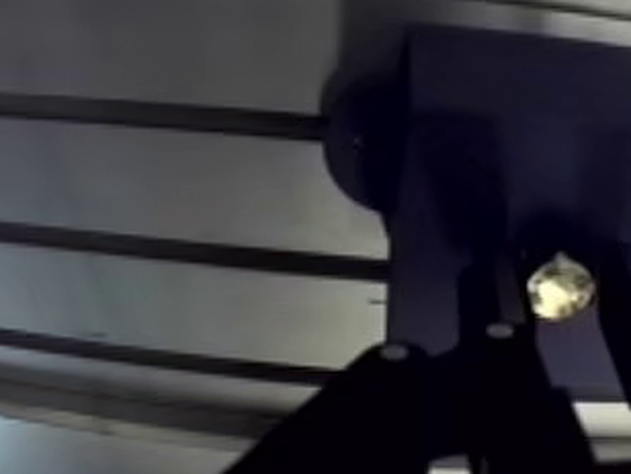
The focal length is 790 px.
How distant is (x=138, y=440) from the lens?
305 millimetres

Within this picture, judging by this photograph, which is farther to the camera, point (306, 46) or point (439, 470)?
point (439, 470)

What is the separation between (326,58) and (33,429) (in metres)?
0.198

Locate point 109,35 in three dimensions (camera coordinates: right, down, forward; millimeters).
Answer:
(-65, -61, 234)

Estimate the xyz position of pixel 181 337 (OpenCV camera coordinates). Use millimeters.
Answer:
(-51, 38, 291)

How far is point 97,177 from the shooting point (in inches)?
10.26

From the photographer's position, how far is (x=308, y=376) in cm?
30.0

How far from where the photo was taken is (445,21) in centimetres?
22.2

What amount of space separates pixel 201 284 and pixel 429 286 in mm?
118

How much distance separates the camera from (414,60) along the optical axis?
0.627ft

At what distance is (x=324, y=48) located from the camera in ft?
0.753

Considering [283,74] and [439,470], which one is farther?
[439,470]

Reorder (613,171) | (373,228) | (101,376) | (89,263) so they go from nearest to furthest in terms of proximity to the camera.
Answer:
(613,171) → (373,228) → (89,263) → (101,376)

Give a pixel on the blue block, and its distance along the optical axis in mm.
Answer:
(543, 134), 161 mm

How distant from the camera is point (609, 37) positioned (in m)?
0.218

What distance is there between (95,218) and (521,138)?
0.531ft

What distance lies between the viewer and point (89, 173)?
0.260m

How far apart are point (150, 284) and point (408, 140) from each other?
0.143 m
